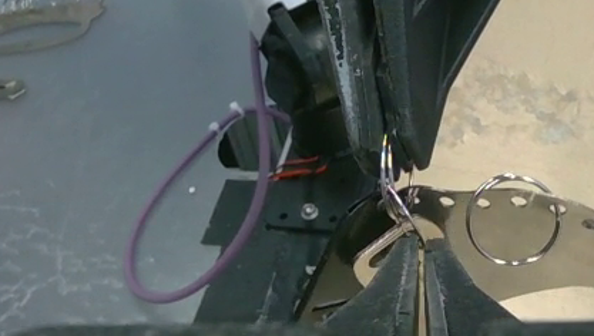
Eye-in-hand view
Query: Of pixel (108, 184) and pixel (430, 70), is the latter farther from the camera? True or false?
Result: False.
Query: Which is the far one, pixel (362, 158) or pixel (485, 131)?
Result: Pixel (485, 131).
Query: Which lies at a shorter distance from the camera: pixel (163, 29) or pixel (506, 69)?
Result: Pixel (506, 69).
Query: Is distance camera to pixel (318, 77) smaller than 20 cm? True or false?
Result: False.
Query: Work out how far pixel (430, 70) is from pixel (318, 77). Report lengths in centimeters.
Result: Approx. 28.8 cm.
